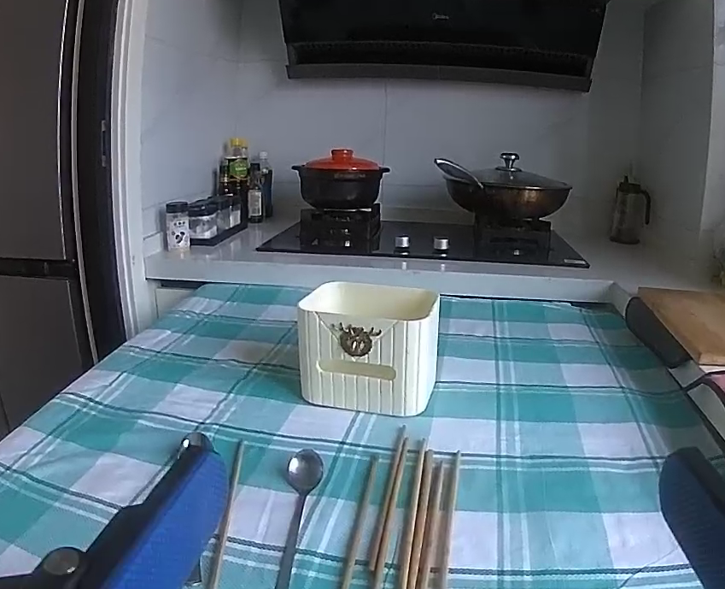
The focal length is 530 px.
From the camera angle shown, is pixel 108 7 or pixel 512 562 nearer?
pixel 512 562

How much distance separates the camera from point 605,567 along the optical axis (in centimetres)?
36.1

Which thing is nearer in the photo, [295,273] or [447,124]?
[295,273]

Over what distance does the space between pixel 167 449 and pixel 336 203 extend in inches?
33.88

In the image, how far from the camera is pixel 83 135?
3.280ft

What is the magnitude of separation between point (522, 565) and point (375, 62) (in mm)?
1332

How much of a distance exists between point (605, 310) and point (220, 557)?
86.0 cm

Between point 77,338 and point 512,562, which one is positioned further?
point 77,338

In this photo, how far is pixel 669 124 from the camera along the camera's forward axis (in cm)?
115.2

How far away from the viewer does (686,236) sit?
3.509ft

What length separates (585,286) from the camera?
3.250 feet

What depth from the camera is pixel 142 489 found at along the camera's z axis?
1.554 feet

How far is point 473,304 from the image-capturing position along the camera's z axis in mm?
1008

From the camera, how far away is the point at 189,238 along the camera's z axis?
3.938 ft

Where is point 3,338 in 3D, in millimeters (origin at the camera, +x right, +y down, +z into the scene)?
(-1019, 122, 1224)

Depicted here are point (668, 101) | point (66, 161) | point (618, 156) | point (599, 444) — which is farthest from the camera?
point (618, 156)

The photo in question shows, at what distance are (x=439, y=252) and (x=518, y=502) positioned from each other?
768 millimetres

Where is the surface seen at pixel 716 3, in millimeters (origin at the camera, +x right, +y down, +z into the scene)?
(760, -659, 837)

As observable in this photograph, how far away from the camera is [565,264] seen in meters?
1.092

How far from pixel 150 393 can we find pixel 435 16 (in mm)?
1148

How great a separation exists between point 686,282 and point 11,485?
1212 mm

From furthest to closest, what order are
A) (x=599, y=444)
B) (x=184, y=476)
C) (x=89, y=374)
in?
(x=89, y=374)
(x=599, y=444)
(x=184, y=476)

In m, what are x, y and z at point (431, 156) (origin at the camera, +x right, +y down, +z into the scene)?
(0.201, -0.412, 1.527)
